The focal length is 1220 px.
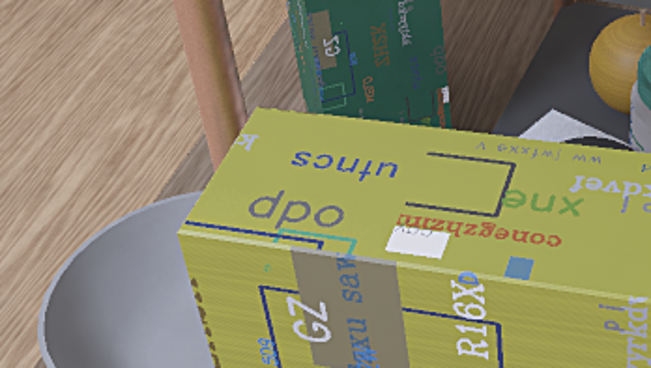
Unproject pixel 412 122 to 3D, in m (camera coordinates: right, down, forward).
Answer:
(0.049, -0.035, 0.688)

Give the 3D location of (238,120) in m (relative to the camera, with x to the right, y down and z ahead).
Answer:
(-0.029, -0.022, 0.420)

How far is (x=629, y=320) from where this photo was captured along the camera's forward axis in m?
0.273

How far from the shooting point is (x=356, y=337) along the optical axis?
12.23 inches

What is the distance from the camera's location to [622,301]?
0.887ft

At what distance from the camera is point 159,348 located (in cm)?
64.4

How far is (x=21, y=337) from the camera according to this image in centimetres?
156.4

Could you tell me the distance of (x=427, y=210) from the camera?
299 millimetres

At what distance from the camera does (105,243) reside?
657mm

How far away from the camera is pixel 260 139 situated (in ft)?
1.080

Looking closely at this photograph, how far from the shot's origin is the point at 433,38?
2.147 feet
